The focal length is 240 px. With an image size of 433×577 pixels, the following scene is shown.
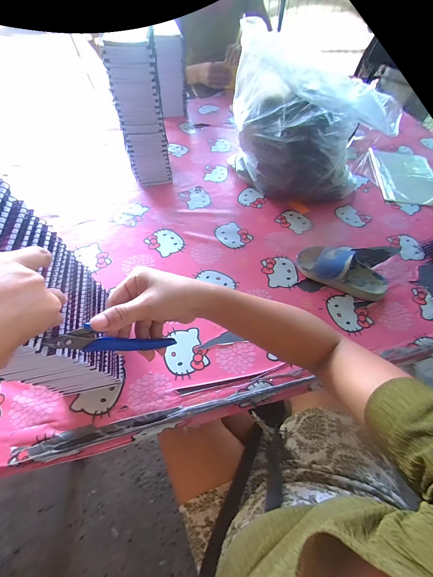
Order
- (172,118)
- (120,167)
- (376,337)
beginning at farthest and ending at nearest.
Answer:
1. (172,118)
2. (120,167)
3. (376,337)

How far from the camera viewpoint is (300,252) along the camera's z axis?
1.697 feet

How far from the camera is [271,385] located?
15.18 inches

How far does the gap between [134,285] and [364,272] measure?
0.459 metres

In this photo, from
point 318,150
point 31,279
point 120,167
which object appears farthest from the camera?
point 120,167

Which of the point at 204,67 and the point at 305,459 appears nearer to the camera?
the point at 305,459

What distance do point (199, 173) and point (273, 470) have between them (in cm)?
72.2

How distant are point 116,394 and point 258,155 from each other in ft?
1.893

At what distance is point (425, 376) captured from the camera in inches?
49.02

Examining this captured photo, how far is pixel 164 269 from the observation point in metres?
0.508

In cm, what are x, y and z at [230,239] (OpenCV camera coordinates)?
(3.3, -11.3, 55.5)

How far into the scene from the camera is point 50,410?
1.171 feet

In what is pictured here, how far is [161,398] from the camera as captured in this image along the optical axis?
0.372 meters

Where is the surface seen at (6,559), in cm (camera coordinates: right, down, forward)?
(-77.7, 100.7, 88.4)

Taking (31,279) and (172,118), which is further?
(172,118)

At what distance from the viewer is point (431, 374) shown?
124.1 cm

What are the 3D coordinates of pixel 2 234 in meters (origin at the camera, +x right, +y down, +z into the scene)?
(-0.175, -0.044, 0.195)

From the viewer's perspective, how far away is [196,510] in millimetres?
414

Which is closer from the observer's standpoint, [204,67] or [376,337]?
[376,337]

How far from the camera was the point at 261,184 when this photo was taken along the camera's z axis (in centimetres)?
61.5

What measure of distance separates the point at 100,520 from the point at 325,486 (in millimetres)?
1023

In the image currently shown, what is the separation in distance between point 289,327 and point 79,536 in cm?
124.6

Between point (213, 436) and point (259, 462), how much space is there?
0.100 meters
